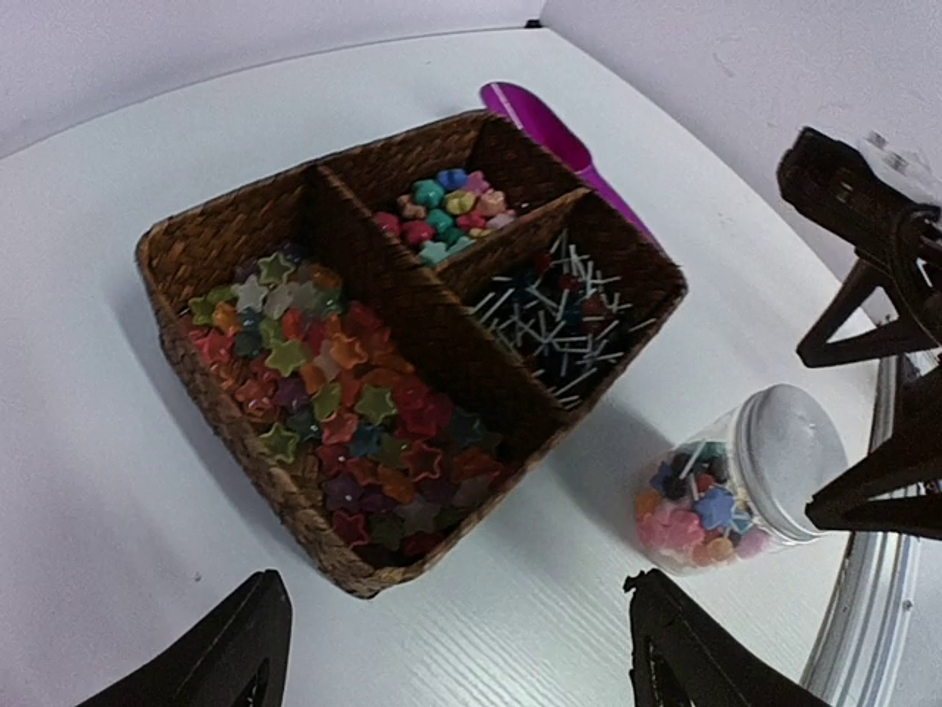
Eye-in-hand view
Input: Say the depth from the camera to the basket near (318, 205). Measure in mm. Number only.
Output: 263
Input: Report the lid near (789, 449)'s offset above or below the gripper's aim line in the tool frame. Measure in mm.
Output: down 48
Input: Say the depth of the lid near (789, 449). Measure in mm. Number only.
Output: 207
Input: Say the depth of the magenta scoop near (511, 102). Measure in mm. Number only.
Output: 408
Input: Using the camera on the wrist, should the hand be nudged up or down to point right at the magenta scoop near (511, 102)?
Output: up
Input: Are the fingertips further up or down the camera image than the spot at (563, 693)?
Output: up
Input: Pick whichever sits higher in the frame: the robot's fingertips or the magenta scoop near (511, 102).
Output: the magenta scoop near (511, 102)
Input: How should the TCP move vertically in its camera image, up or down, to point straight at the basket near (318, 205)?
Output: up
